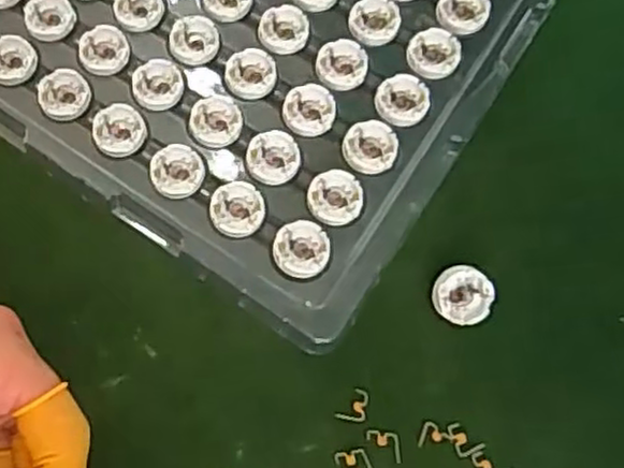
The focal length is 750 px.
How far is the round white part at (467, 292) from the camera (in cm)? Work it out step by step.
Edge pixels: (430, 295), (496, 295)
Physical size ≈ 2.6 cm
Size in the image = 496 − 430 = 66 px
Distance from the camera = focal length × physical size ÷ size in the image = 750 × 2.6 ÷ 66 = 29.5 cm
